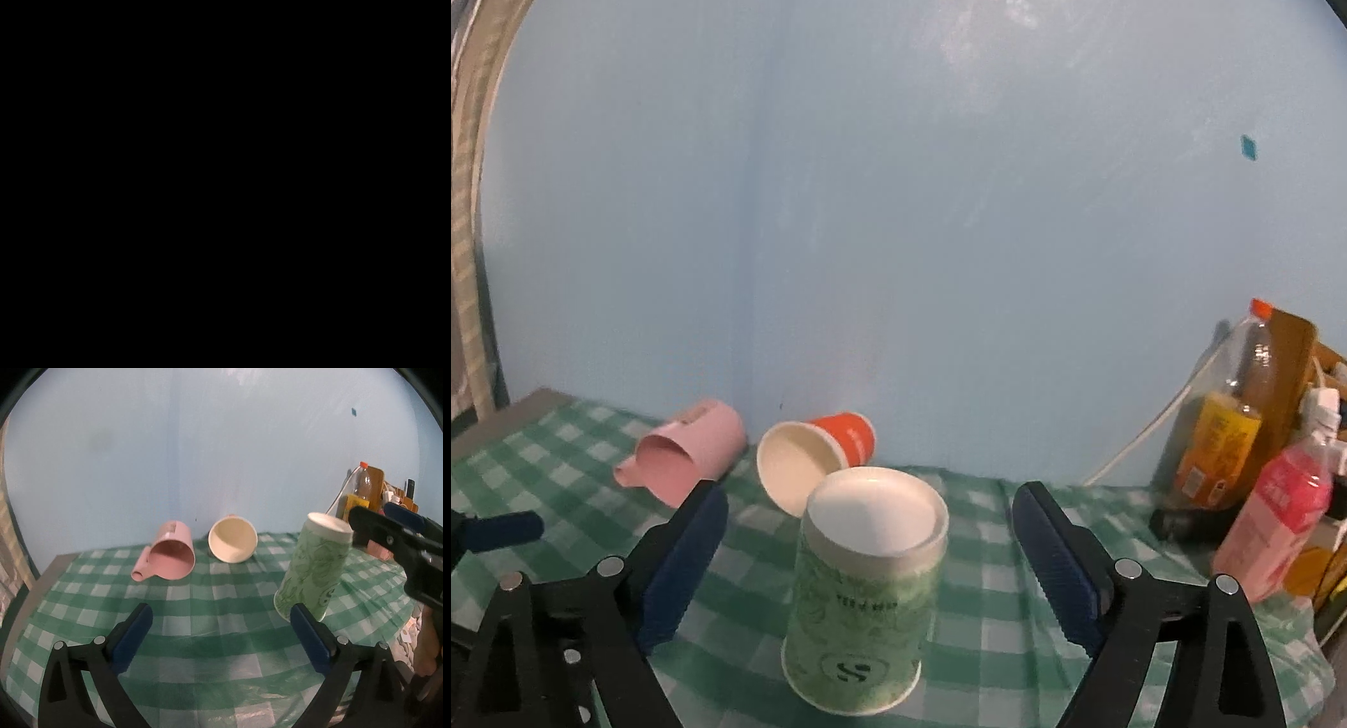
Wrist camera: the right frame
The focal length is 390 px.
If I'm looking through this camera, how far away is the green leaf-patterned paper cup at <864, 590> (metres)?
0.128 m.

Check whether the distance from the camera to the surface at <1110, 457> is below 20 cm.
No.

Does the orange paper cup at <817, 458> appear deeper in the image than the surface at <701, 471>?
Yes.

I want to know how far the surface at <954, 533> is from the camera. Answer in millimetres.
327 mm.

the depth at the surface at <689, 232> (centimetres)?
35.6 cm.

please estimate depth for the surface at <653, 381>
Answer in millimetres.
408 mm.

